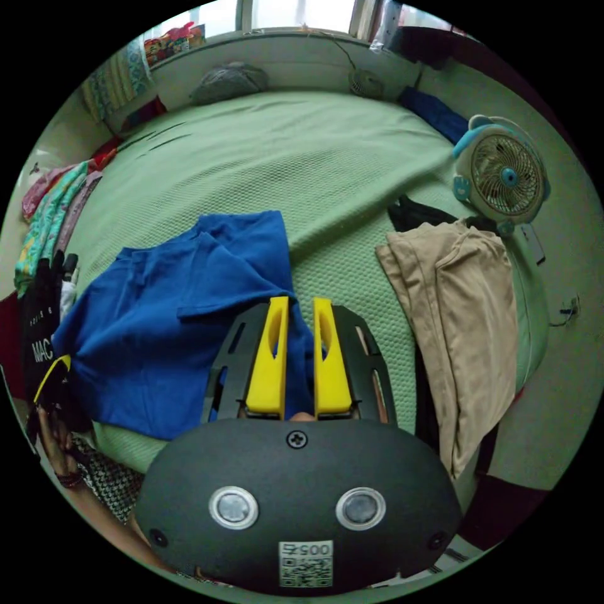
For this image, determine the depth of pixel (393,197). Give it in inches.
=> I'd estimate 9.8 in.
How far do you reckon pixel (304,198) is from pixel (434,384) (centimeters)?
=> Best guess: 34.1 cm.
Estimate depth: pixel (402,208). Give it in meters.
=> Around 0.239 m.
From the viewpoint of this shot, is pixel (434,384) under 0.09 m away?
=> no
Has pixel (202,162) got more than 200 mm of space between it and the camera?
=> yes
